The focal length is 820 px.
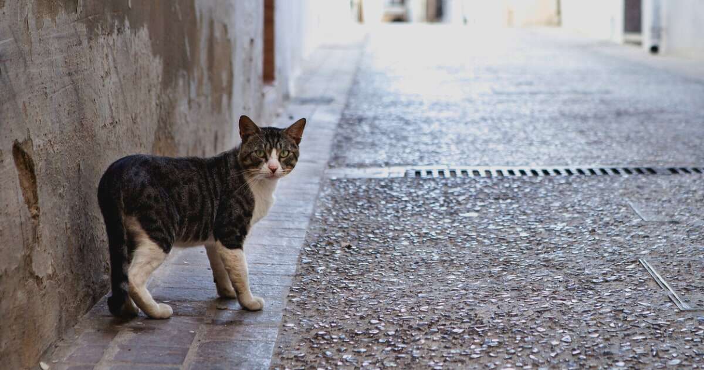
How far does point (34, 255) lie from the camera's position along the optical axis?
240cm

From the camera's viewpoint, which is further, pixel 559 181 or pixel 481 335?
pixel 559 181

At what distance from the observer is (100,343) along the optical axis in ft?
8.56

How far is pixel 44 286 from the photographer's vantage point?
247 cm

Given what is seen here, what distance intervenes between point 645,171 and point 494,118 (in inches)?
90.3

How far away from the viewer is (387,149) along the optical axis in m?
5.93

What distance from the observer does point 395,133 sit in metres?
6.57

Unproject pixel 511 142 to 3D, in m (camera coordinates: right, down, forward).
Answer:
(1.19, -0.32, 6.11)

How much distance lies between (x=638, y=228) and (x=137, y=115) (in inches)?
92.5

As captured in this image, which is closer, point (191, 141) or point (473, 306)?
point (473, 306)

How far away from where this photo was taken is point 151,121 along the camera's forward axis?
11.7 feet

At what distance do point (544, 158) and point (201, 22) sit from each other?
8.06ft

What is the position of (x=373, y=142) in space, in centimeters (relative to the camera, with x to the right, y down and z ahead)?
(16, -32, 618)

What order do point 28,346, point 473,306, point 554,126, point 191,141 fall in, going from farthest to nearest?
point 554,126 > point 191,141 > point 473,306 > point 28,346

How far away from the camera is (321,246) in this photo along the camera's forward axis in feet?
12.1

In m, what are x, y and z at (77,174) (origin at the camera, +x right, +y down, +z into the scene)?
(-0.91, -0.03, 2.72)

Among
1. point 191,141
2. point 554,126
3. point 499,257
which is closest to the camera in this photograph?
point 499,257

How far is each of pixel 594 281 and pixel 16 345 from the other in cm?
209

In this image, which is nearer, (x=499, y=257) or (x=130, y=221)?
(x=130, y=221)

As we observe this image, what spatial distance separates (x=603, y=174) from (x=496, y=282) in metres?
2.09

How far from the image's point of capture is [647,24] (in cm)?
1395

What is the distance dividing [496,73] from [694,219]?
6952mm

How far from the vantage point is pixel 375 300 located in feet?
9.95
